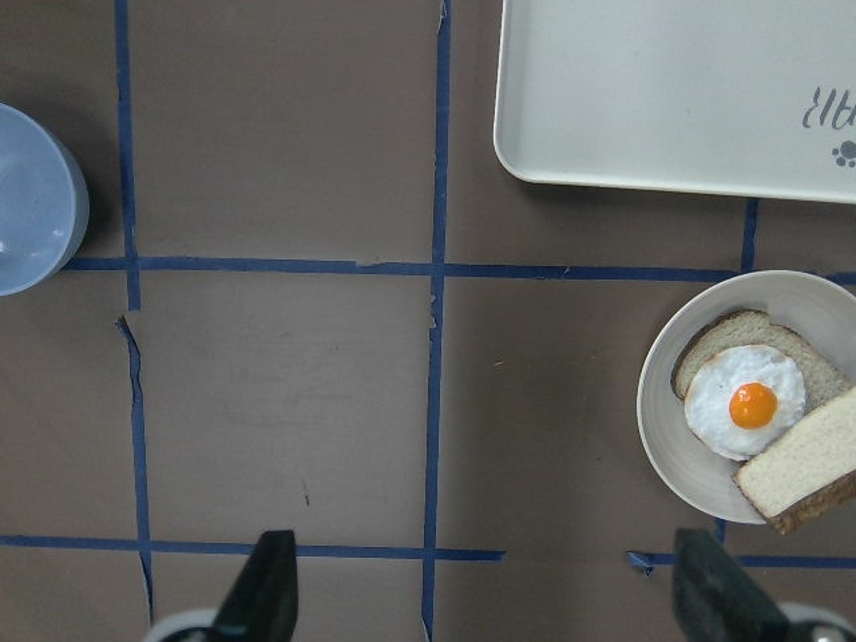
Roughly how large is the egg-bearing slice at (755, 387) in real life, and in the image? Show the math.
Actual size: about 9.1 cm
Endpoints: (698, 435), (790, 358)
Size in the image = sqrt((790 - 698)^2 + (435 - 358)^2) = 120 px
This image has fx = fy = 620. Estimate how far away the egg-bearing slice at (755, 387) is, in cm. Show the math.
Depth = focal length * actual size / size in the image = 620 * 9.1 / 120 = 47.0 cm
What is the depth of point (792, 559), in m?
0.52
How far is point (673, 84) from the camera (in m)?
0.46
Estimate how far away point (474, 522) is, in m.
0.52
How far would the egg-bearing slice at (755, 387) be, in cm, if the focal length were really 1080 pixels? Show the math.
Depth = focal length * actual size / size in the image = 1080 * 9.1 / 120 = 81.9 cm
